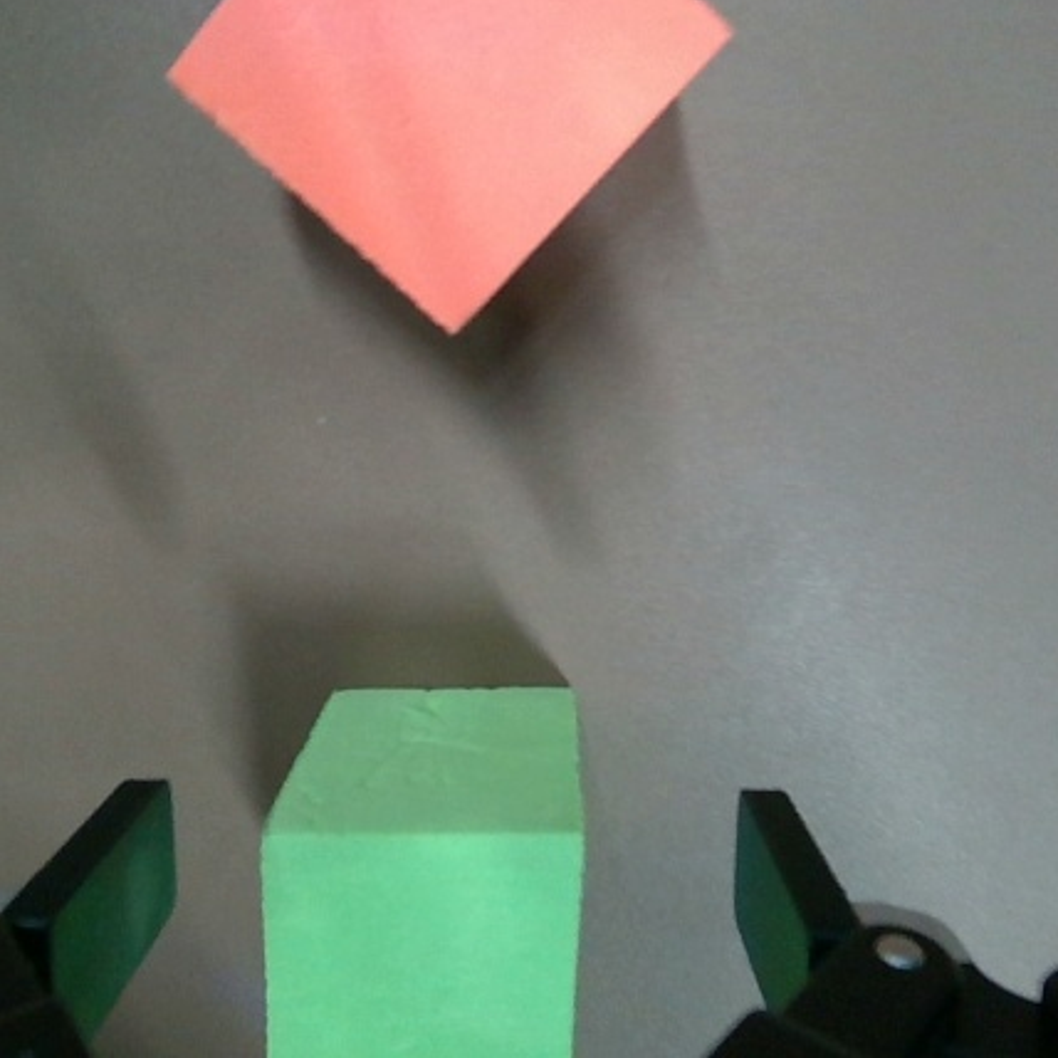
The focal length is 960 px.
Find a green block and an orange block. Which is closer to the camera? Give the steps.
Green block: at (428, 863), depth ≈ 17.2 cm
Orange block: at (453, 85), depth ≈ 14.4 cm
Compare the depths: 14.4 < 17.2
Answer: orange block
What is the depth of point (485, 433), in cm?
21.6
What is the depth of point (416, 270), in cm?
15.1
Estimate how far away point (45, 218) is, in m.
0.208
